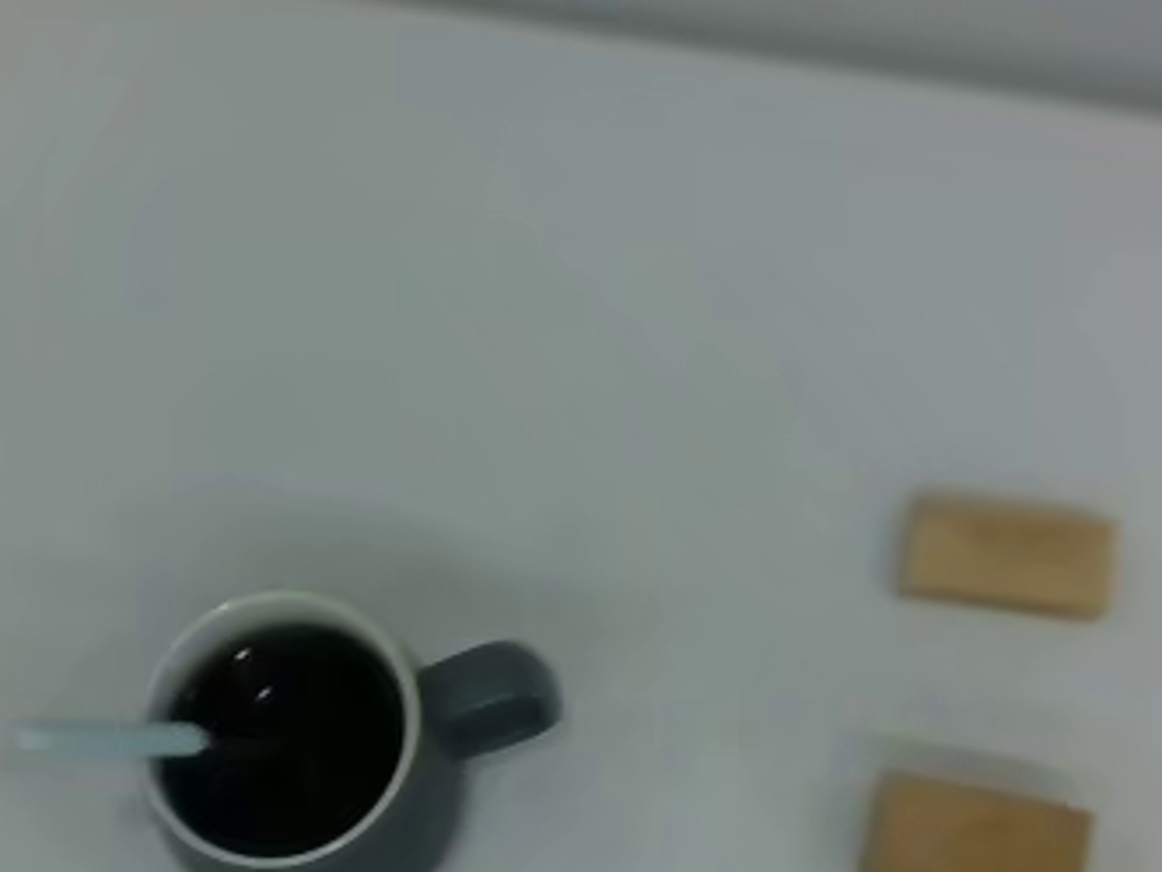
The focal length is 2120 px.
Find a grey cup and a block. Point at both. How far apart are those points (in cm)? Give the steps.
Grey cup: pixel (484, 698), depth ≈ 61.8 cm
Block: pixel (943, 838), depth ≈ 62.6 cm
Offset in the image plane ≈ 14.1 cm
Depth offset = 62.6 - 61.8 = 0.8 cm
Straight-line distance = sqrt(offset in the image plane^2 + depth offset^2) = sqrt(14.1^2 + 0.8^2) = 14.1 cm
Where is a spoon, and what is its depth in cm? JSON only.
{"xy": [103, 740], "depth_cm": 60.0}
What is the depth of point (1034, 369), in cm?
69.5
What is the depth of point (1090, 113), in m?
0.72
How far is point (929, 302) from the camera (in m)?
0.71
